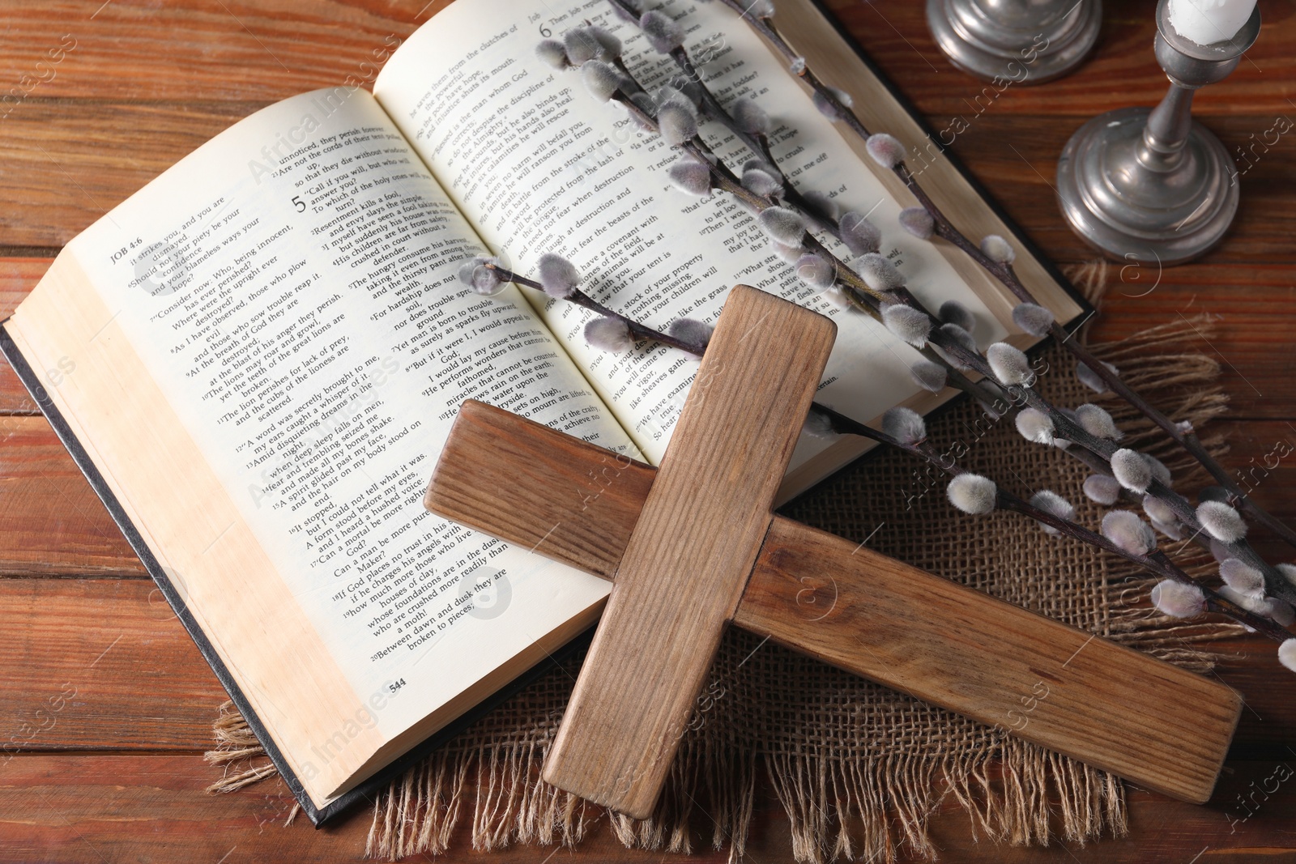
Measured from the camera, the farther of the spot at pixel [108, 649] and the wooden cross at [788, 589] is the spot at pixel [108, 649].
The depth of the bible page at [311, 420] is 0.419 m.
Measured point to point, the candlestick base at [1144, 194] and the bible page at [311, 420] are 0.316 m apart.
